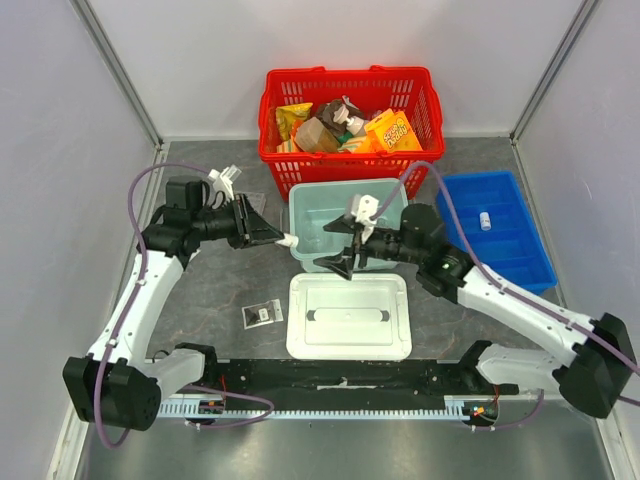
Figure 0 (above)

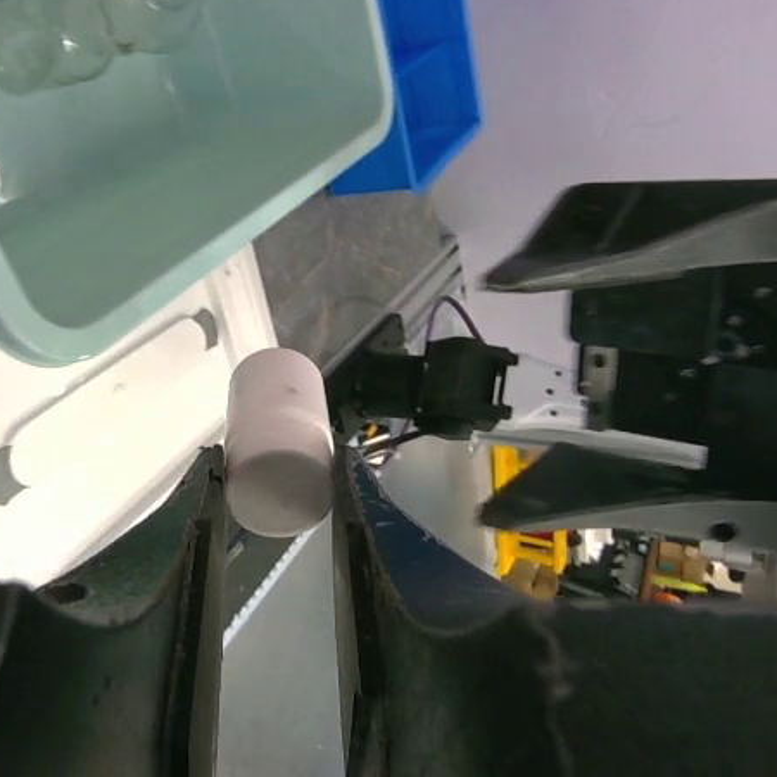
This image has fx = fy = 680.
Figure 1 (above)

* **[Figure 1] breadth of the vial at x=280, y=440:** 2.3 centimeters
